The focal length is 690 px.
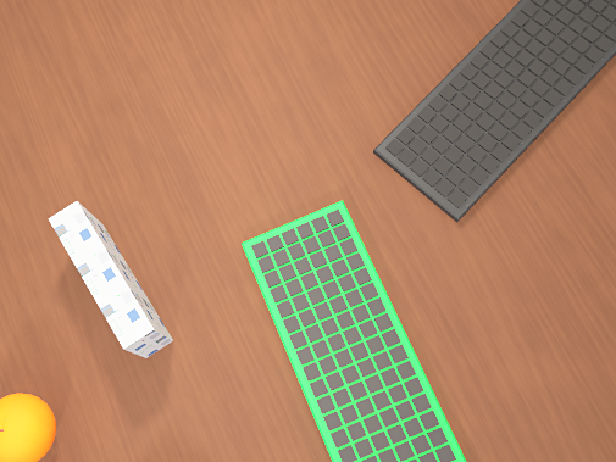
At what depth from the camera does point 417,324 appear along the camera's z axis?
790mm

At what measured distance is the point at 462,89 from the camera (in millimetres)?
853

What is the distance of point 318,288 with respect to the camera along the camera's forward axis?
0.788 metres

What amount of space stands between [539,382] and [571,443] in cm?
6.9

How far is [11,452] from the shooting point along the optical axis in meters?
0.698

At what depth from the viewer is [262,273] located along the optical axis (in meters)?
0.797

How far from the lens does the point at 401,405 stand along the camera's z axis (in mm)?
749

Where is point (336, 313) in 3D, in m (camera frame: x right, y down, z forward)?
(0.031, 0.094, 0.782)

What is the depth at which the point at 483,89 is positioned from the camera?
33.56 inches

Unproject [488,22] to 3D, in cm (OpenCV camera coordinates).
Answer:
(22.6, -26.2, 89.3)

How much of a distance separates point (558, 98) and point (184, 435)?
0.584 m

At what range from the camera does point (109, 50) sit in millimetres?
902

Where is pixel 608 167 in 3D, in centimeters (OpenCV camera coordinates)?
(34.8, -7.4, 83.5)

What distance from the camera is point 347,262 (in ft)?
2.618
